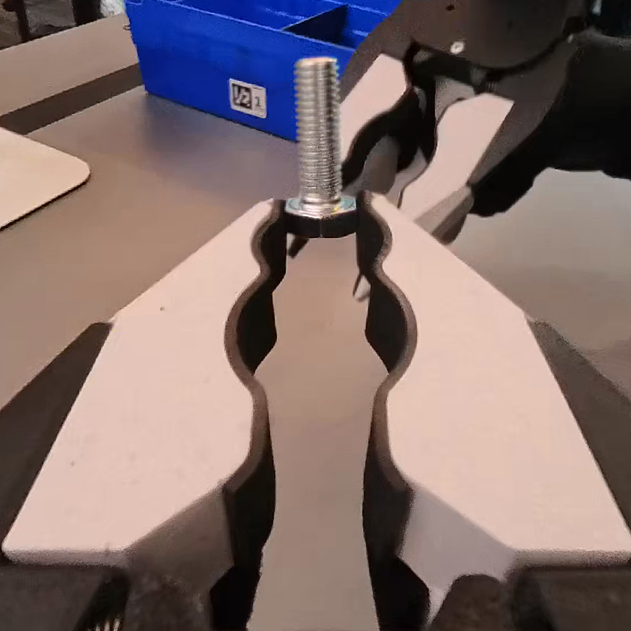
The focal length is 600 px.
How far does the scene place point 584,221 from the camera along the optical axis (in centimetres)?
49.3

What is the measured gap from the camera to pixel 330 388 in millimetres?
343

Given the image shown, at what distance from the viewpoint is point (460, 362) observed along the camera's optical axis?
87mm

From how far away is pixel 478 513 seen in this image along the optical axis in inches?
2.68

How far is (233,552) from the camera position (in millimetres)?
76

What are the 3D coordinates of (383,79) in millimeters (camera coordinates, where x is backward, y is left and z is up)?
(-267, -31, 109)

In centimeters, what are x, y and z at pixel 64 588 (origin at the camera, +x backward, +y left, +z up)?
(-6.3, 2.5, -2.7)

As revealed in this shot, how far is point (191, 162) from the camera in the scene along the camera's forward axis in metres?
0.518

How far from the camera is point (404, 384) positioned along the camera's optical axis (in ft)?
0.276

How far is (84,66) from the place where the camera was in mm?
660

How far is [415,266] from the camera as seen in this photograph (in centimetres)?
10.6

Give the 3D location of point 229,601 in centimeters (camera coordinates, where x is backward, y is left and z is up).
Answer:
(-25.6, 3.5, -11.5)
